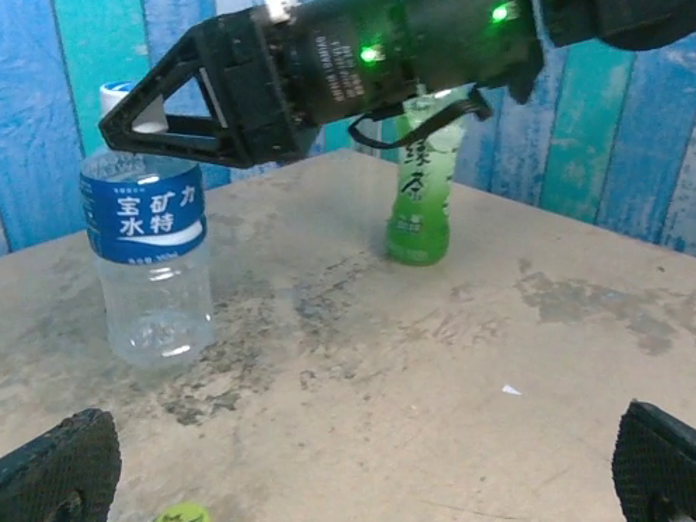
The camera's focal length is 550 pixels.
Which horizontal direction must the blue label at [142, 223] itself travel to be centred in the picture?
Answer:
Right
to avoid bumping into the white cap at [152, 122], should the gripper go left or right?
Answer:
Right
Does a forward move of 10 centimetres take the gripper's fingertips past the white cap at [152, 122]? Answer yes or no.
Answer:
No
